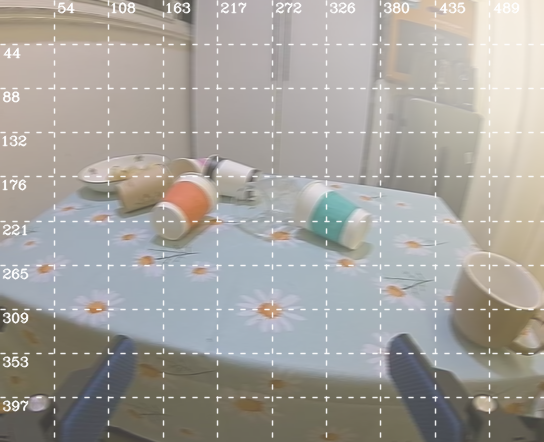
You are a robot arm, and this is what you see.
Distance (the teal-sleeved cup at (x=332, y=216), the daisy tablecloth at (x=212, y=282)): 6.9 in.
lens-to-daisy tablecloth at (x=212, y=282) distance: 13.3 in.
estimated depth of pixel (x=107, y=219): 18.5 in.
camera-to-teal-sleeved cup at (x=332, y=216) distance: 15.8 in.
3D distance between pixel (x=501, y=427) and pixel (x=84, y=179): 28.2 in.
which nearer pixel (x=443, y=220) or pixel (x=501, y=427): Pixel (x=501, y=427).
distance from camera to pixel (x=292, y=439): 11.0 in.
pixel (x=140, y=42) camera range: 44.1 in.
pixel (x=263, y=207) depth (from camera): 20.9 in.
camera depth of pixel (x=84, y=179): 22.8 in.
